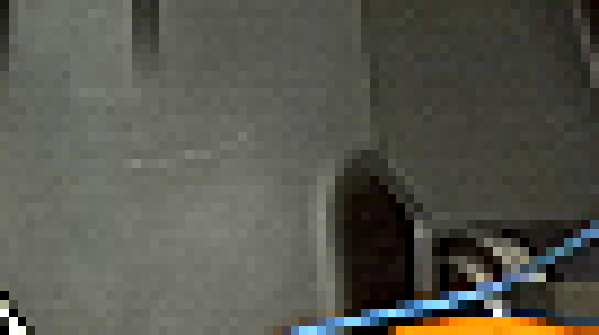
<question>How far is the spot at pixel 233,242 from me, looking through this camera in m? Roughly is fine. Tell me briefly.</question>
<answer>Roughly 0.43 metres.</answer>
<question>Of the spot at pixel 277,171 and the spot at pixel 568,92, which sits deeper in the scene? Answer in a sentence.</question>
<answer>The farther one is the spot at pixel 568,92.</answer>
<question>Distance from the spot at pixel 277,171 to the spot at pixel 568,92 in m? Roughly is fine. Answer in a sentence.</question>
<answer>They're about 0.24 metres apart.</answer>
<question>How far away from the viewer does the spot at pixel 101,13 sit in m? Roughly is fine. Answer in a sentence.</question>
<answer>It's about 0.45 metres away.</answer>
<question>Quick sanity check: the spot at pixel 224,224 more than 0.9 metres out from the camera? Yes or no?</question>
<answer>no</answer>
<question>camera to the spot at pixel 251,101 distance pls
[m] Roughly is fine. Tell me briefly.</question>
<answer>Roughly 0.46 metres.</answer>
